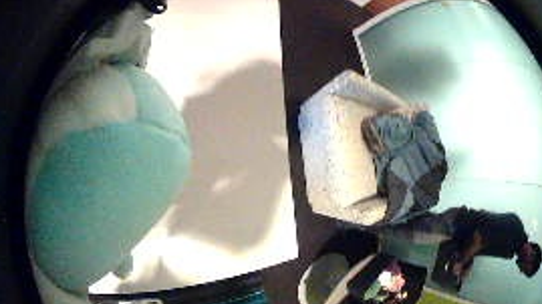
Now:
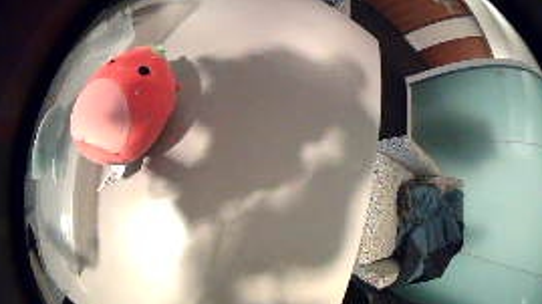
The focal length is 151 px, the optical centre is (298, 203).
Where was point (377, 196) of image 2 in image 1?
[340, 136]
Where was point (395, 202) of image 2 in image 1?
[362, 138]
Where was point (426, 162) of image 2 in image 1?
[382, 94]
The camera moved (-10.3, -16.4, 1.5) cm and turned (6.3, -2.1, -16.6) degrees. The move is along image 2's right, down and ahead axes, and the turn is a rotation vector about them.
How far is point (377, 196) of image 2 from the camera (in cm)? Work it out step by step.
Same point in image 1: (340, 136)
Lens distortion: too large to triangulate
Depth ≈ 76.4 cm
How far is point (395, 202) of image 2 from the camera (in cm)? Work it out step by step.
Same point in image 1: (362, 138)
Lens distortion: too large to triangulate
Depth ≈ 85.6 cm
